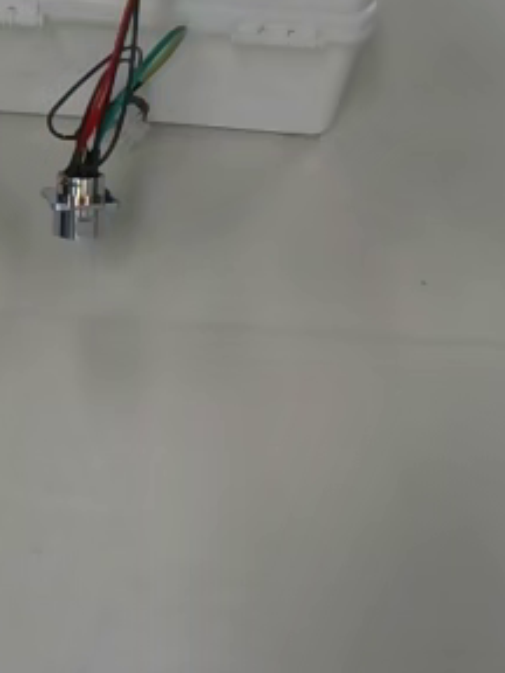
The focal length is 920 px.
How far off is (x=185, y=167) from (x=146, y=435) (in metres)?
0.173

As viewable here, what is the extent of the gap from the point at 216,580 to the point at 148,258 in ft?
0.577

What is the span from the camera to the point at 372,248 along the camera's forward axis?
0.520m

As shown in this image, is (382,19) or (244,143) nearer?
(244,143)

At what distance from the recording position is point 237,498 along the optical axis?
433mm

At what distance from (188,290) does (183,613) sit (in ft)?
0.546

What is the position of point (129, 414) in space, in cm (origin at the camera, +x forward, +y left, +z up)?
(44.7, 6.0, -3.7)

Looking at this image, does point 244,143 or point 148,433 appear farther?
point 244,143

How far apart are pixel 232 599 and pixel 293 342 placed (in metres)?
0.136

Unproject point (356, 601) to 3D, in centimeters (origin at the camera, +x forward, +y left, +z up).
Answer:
(41.6, -4.5, -11.5)

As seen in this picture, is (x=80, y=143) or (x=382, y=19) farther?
(x=382, y=19)

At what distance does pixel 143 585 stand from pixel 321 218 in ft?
0.756

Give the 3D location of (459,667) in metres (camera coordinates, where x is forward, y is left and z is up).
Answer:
(0.407, -0.088, -0.140)

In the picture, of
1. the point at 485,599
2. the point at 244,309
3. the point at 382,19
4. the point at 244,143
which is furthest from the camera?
the point at 382,19

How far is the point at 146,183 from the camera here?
20.54 inches

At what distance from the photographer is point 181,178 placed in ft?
1.730

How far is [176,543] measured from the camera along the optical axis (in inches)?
16.45

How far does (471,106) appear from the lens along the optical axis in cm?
59.6

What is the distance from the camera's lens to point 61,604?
0.397m

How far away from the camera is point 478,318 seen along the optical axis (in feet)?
1.658

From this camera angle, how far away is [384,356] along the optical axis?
485 mm

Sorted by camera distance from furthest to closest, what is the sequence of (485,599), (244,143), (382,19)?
1. (382,19)
2. (244,143)
3. (485,599)

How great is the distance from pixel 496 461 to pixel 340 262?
0.440 ft
